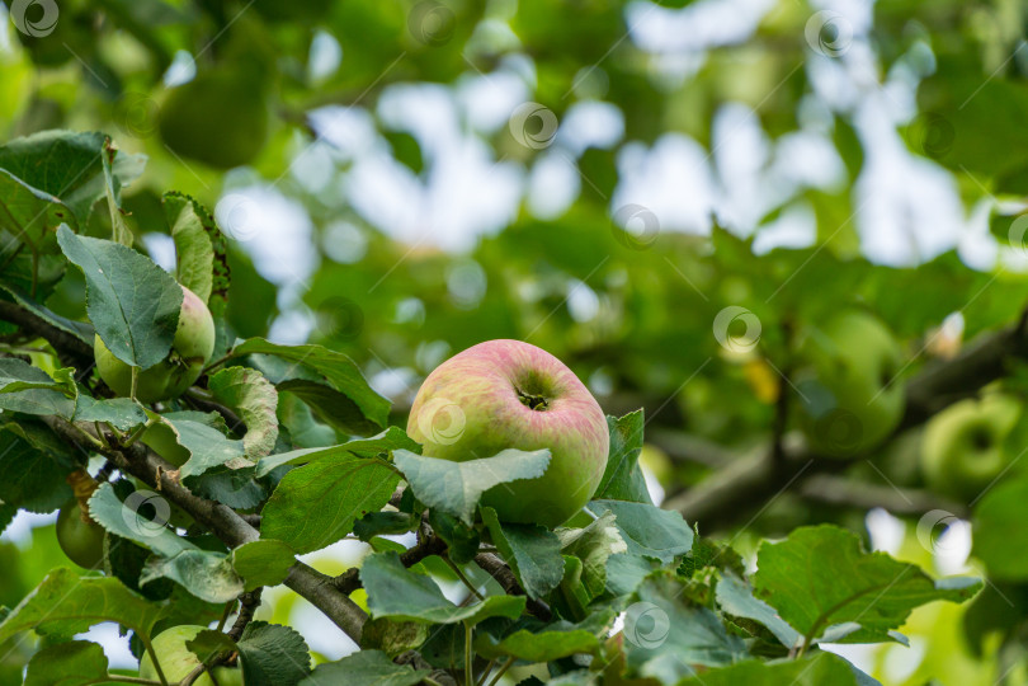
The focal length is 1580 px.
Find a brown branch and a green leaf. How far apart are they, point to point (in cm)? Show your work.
Brown branch: at (222, 526), depth ~ 57.9 cm
Green leaf: at (845, 583), depth ~ 52.8 cm
Difference across the image ~ 21.7 cm
Depth difference = 57.9 - 52.8 = 5.1 cm
Distance = sqrt(difference across the image**2 + depth difference**2) = sqrt(21.7**2 + 5.1**2) = 22.3 cm
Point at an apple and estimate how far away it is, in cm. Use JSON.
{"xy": [517, 419], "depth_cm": 57.4}
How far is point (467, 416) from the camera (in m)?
0.575
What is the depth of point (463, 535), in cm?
54.9
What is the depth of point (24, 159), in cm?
68.2
